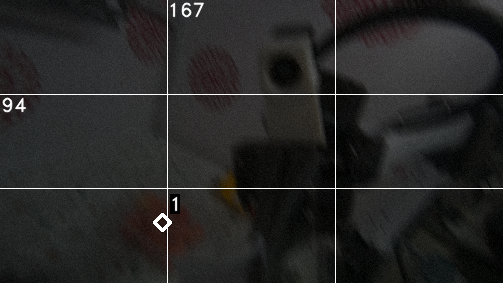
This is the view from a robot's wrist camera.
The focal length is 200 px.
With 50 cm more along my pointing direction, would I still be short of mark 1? nope
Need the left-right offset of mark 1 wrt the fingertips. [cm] left by 20.9 cm
